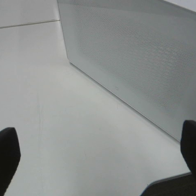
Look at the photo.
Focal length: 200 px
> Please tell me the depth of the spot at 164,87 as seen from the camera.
Approximately 32.4 centimeters.
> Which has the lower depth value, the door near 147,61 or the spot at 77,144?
Going with the door near 147,61.
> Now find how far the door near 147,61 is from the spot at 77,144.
Looks like 20.3 centimeters.
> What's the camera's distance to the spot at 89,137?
About 40.1 centimeters.
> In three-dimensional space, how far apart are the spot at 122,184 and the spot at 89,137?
~10.5 centimeters
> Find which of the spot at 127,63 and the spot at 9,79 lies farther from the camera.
The spot at 9,79, I'd say.
